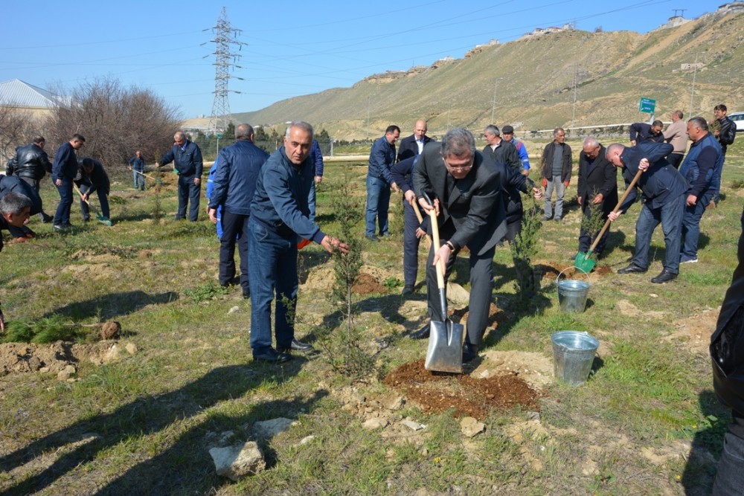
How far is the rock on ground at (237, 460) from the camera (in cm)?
308.0
